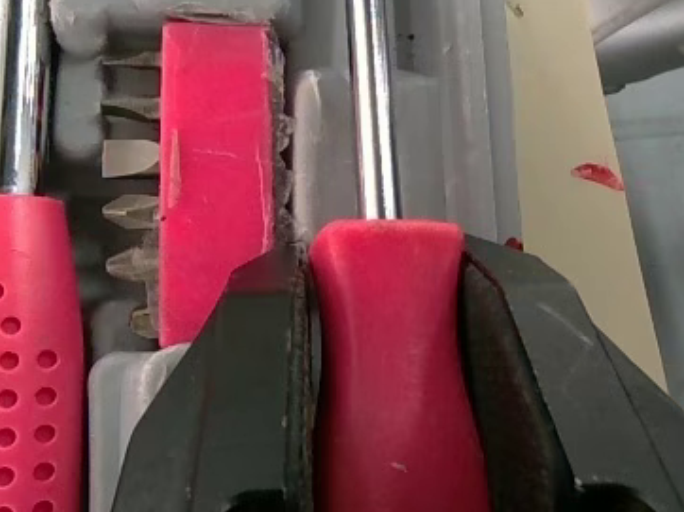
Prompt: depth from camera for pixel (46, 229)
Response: 9.6 centimetres

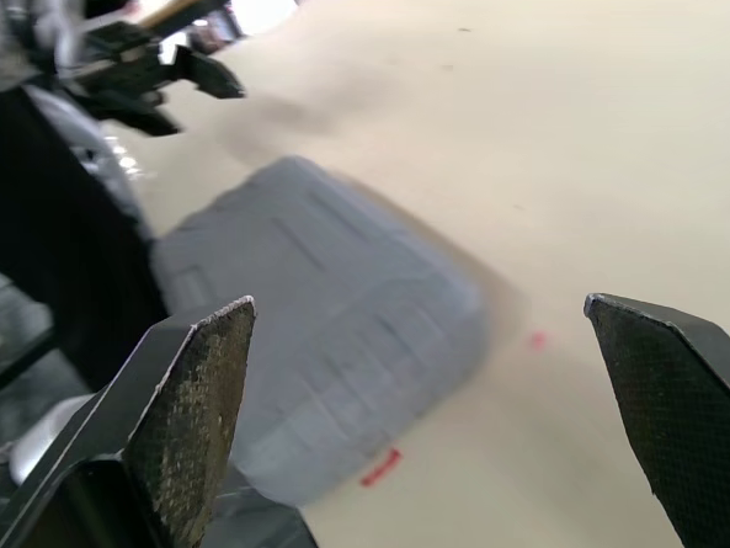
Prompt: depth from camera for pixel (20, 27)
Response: 36.3 centimetres

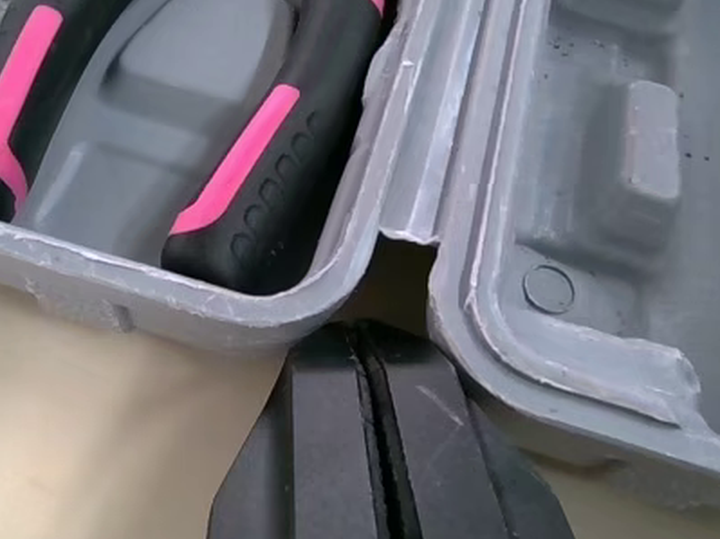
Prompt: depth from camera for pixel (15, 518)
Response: 9.0 centimetres

